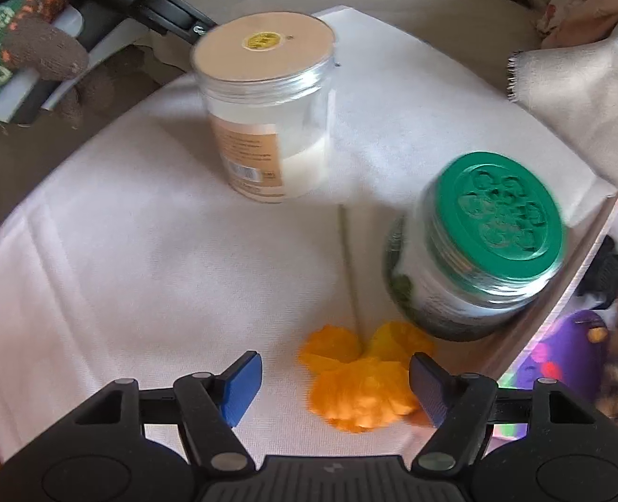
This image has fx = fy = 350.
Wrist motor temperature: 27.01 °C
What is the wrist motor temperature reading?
27.01 °C

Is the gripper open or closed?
The gripper is open, with a wide gap between its fingers.

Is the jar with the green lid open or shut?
Shut, with its lid on

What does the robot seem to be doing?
It seems to be reaching to pick up an artificial-looking orange flower.

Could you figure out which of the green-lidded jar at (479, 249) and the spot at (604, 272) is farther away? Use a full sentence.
Of the green-lidded jar at (479, 249) and the spot at (604, 272), the more remote from the camera is the spot at (604, 272).

